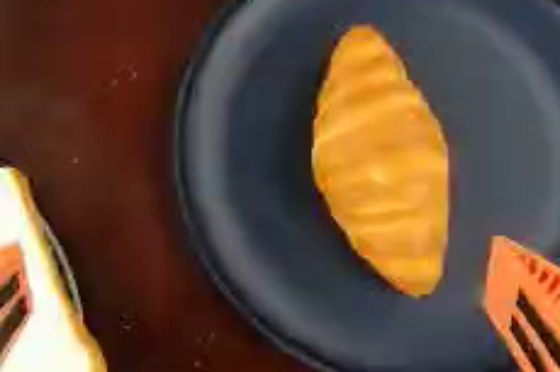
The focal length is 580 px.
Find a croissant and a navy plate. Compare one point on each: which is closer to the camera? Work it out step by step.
Croissant: at (376, 154), depth ≈ 28.4 cm
Navy plate: at (522, 88), depth ≈ 33.9 cm
Depths: 28.4 < 33.9
Answer: croissant
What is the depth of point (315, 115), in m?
0.332
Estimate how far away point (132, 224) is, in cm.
32.2
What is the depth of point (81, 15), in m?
0.354
